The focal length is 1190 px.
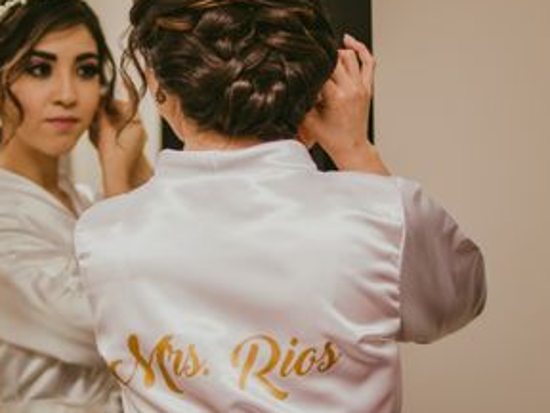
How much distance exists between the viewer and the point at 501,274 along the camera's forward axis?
2.21 m

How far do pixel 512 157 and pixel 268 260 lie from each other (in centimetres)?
117

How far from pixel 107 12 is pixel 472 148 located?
1015mm

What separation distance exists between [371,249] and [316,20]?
0.79 feet

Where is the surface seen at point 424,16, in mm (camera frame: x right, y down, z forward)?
(262, -334, 2116)

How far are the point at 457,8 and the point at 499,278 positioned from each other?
1.62 ft

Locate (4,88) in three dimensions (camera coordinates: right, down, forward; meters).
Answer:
(-0.29, -0.13, 1.27)

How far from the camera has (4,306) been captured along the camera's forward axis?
4.21 feet

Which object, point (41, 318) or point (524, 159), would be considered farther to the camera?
point (524, 159)

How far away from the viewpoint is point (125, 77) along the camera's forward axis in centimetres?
132

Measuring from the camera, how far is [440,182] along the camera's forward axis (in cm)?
214

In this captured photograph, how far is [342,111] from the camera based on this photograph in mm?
1309

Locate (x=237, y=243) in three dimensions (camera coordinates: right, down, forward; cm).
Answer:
(-4, 4, 114)

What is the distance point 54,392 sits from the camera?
4.29 ft

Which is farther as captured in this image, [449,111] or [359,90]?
[449,111]

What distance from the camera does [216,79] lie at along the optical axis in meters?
1.15

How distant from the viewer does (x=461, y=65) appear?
7.05ft

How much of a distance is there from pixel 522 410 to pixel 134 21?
51.6 inches

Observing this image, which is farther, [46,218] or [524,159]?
[524,159]

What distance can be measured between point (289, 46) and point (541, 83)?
117cm

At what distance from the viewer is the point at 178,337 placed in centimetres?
115
